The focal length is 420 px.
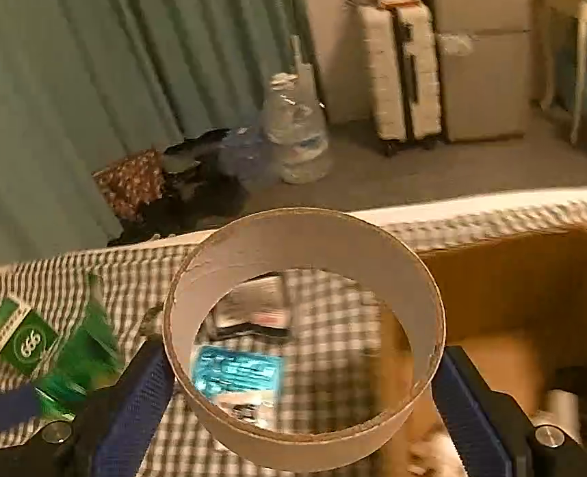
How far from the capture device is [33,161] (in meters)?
1.207

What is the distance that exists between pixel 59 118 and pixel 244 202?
0.817 meters

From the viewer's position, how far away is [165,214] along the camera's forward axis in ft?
5.438

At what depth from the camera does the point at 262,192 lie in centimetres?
173.5

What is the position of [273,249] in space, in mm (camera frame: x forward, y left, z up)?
(139, 7, -4)

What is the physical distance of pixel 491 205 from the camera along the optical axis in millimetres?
534

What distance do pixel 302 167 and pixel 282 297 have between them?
127.2cm

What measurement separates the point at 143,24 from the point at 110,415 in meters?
2.191

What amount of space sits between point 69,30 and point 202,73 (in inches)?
29.62

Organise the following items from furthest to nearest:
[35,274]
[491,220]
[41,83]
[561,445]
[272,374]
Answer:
[41,83], [35,274], [491,220], [272,374], [561,445]

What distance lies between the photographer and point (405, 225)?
53.6 centimetres

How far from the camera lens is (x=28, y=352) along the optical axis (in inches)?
20.16

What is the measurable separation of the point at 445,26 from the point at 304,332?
138.2 cm

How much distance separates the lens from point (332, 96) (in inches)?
78.75

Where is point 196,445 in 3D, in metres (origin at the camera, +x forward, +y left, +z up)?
(0.401, 0.104, -0.219)

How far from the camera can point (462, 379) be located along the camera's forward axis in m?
0.088

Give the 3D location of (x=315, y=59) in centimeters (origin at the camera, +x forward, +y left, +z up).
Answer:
(189.2, -10.0, 85.2)

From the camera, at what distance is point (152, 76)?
1981mm

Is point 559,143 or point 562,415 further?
point 559,143

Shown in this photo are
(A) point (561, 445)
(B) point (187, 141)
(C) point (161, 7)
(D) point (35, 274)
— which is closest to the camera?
(A) point (561, 445)

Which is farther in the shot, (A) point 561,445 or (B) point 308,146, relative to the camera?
(B) point 308,146

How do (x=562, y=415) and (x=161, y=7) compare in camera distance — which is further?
(x=161, y=7)

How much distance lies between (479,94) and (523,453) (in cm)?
174.8
